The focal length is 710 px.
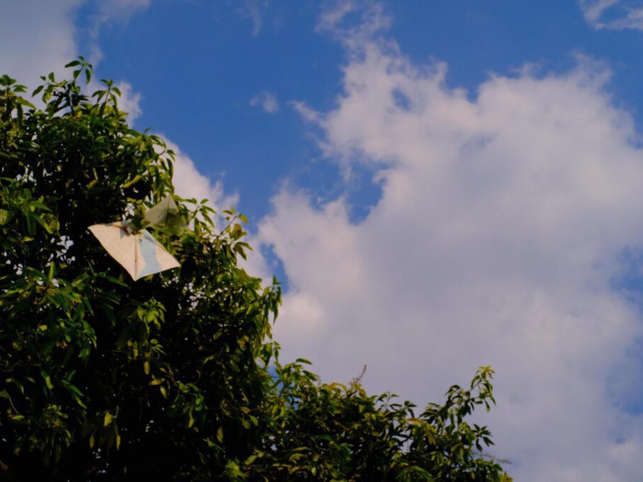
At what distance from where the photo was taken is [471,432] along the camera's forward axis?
9722mm

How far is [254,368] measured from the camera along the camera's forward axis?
8.42 metres

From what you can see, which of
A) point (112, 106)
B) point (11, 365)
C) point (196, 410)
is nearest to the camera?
point (11, 365)

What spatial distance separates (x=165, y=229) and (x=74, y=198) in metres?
1.24

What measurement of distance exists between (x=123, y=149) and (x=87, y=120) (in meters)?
0.52

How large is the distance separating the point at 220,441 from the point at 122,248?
246 centimetres

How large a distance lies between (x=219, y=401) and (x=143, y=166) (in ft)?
9.41

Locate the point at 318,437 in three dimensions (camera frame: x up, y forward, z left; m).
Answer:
(-2.51, 9.08, 0.04)

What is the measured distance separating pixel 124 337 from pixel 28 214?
1563 mm

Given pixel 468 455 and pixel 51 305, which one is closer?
pixel 51 305

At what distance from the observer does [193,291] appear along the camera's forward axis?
28.1ft

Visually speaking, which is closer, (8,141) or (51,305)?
(51,305)

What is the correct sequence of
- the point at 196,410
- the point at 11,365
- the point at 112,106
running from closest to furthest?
the point at 11,365 < the point at 196,410 < the point at 112,106

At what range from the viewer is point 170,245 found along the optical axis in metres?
8.14

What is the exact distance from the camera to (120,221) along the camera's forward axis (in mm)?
8154

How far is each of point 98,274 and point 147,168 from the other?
6.25 feet

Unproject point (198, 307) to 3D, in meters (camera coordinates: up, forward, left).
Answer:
(-0.78, 8.37, 1.45)

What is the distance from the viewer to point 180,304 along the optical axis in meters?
8.58

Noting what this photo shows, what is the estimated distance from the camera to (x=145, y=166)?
27.5 ft

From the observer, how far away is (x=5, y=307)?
6.35 metres

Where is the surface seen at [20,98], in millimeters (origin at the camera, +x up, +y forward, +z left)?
(1663, 8298, 3515)

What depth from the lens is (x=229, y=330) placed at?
8.26 metres
